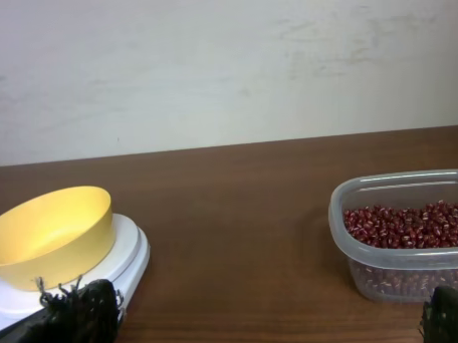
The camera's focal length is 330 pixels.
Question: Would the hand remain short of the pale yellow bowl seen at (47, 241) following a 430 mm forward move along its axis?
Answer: No.

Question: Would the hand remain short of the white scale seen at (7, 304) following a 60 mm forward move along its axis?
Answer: Yes.

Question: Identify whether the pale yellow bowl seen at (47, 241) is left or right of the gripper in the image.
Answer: Left.

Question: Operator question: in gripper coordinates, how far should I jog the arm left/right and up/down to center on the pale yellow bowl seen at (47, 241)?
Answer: 249 mm left, then 135 mm down.

